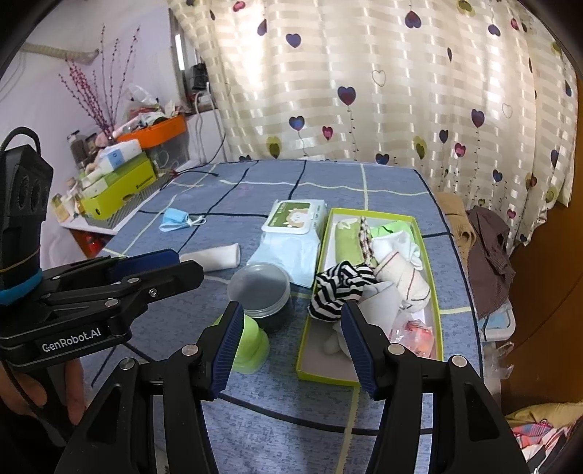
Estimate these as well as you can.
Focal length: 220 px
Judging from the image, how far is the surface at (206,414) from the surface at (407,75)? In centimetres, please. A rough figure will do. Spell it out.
eighty-four centimetres
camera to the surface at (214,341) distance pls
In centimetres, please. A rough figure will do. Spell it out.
eight centimetres
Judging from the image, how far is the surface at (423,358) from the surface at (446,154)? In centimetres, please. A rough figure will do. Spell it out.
seventy-five centimetres
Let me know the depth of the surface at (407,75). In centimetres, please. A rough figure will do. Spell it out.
forty-four centimetres
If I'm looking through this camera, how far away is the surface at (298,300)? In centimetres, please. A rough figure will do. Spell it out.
twenty-nine centimetres
